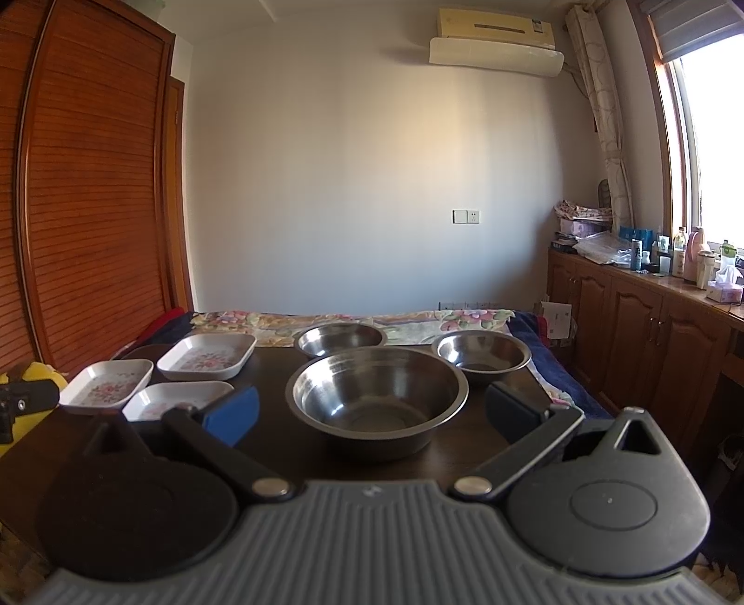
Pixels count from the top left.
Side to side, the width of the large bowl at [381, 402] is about 153 mm.
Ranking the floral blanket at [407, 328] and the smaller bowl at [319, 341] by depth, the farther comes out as the floral blanket.
